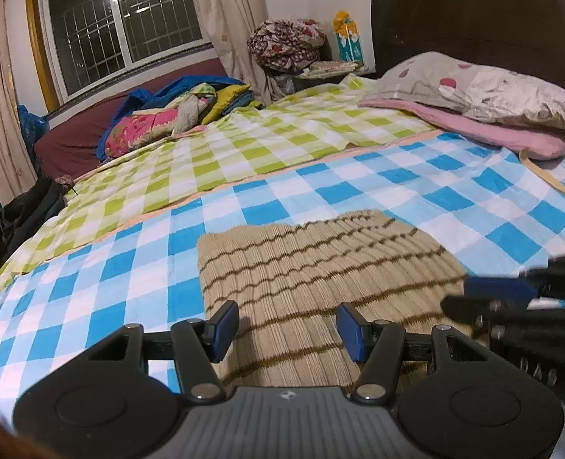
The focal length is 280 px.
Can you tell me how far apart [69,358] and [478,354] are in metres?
0.343

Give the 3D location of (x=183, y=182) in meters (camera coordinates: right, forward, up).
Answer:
(-0.197, 0.534, 0.095)

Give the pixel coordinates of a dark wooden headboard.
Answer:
[486,20]

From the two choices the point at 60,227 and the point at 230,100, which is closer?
the point at 60,227

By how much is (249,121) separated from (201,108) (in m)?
0.775

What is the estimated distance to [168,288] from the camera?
28.4 centimetres

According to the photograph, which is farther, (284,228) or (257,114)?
(257,114)

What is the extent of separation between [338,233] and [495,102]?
518mm

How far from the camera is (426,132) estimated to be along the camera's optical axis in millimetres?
558

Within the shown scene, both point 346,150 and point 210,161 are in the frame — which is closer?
point 346,150

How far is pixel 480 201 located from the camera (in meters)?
0.304

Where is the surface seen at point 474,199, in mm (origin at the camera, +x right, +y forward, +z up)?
(254, 310, 43)

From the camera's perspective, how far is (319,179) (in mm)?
440

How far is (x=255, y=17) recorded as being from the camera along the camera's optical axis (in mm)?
1657

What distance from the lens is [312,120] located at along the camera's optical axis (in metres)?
0.688

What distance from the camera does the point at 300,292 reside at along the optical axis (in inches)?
6.84

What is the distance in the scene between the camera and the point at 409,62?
0.667 meters

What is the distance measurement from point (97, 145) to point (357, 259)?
2048mm
